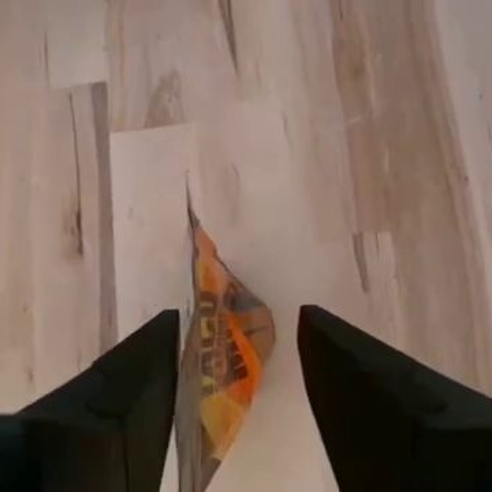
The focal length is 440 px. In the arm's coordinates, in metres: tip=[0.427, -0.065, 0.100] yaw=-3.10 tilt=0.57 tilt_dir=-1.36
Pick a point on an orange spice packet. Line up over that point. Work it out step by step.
Orange spice packet: pixel (230, 339)
Going straight down, the gripper lands at: (249, 334)
Error right in the image ≈ -0.006 m
Error up in the image ≈ -0.003 m
Image right, in the arm's axes = (cos(yaw), sin(yaw)) = (cos(-3.10), sin(-3.10)) = (-0.999, -0.042)
Image up, in the arm's axes = (-sin(yaw), cos(yaw)) = (0.042, -0.999)
Move = error right × image right + error up × image up = -0.006 × (-0.999, -0.042) + (-0.003) × (0.042, -0.999) = (0.006, 0.003) m
Goal = tip + move = (0.427, -0.065) + (0.006, 0.003) = (0.433, -0.062) m
Length of the move = √(0.006² + 0.003²) = 0.007 m
Already lined up (within 0.02 m)? 0.007 < 0.02, so yes
